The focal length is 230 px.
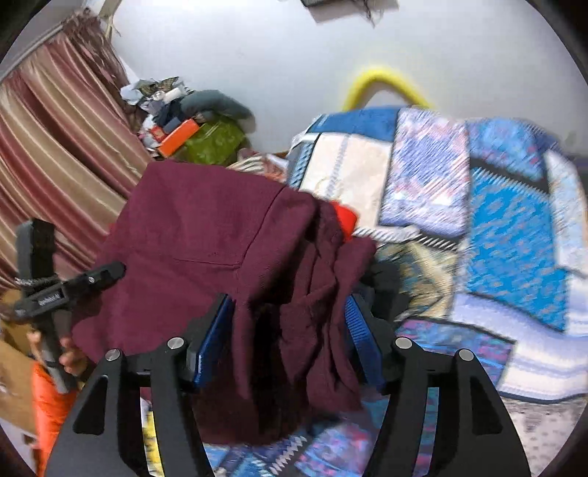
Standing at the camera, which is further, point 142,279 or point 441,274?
point 441,274

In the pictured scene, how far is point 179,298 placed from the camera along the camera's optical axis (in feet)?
0.502

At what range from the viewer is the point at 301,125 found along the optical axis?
1.303 meters

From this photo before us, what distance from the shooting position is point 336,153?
16.75 inches

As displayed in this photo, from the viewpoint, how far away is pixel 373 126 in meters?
0.430

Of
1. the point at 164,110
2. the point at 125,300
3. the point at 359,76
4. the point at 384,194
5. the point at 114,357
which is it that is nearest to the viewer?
the point at 114,357

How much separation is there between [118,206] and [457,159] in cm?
179.9

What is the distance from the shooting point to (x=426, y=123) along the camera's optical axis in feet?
1.197

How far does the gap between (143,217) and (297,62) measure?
1.186 meters

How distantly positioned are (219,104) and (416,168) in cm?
126.0

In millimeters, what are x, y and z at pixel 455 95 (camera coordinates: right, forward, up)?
(814, 692, 716)

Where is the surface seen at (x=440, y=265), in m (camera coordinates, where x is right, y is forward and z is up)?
(0.211, 0.260, -0.032)

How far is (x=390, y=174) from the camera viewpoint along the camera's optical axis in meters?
0.391

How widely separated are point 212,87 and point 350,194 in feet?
4.544

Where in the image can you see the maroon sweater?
[206, 235]

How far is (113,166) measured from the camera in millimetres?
1200

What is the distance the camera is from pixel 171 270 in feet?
0.543

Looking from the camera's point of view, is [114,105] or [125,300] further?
[114,105]
